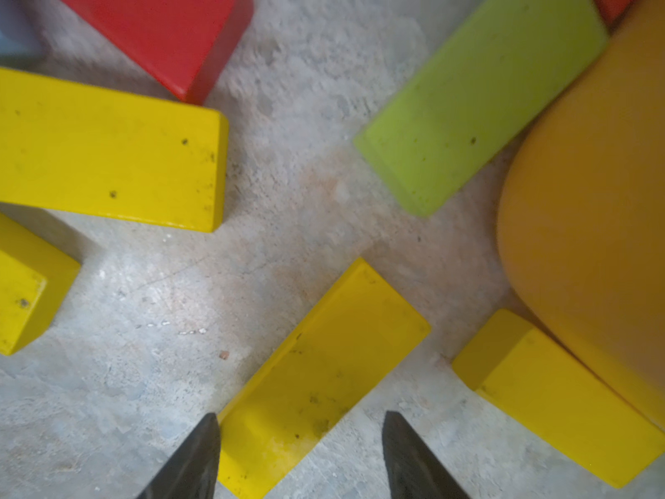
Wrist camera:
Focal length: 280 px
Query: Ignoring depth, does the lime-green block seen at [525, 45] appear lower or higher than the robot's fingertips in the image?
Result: higher
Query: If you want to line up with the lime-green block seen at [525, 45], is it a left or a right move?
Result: right
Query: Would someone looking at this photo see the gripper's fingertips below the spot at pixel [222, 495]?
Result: no
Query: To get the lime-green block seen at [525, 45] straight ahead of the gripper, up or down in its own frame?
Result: up
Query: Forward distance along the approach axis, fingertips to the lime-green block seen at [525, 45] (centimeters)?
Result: 2.3
